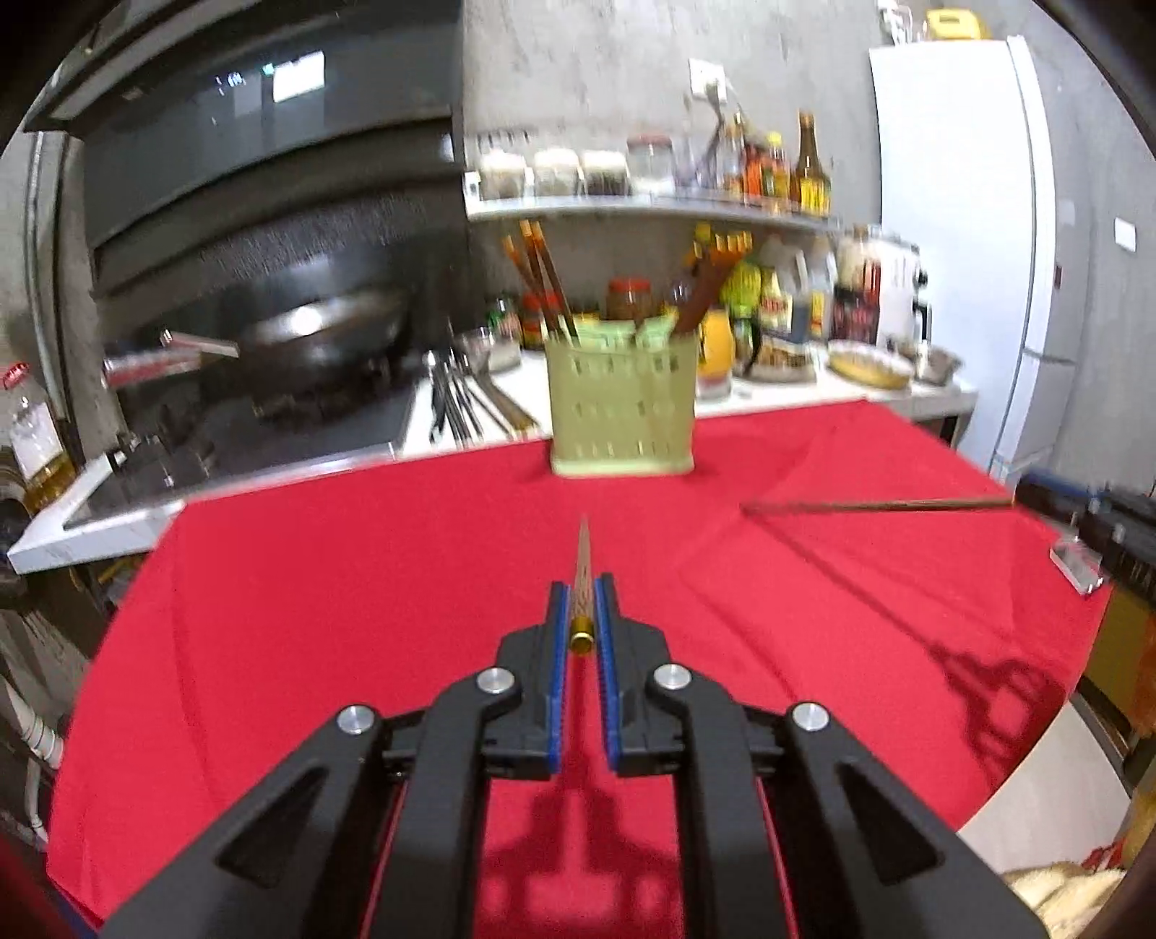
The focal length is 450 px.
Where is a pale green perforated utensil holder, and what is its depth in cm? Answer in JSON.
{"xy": [620, 399], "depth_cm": 39.3}
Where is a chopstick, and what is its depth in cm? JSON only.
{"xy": [901, 503], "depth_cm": 35.6}
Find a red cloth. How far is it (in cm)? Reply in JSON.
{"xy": [941, 633], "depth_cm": 22.8}
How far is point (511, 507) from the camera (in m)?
0.391
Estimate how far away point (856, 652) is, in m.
0.233
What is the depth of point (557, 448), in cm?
43.1
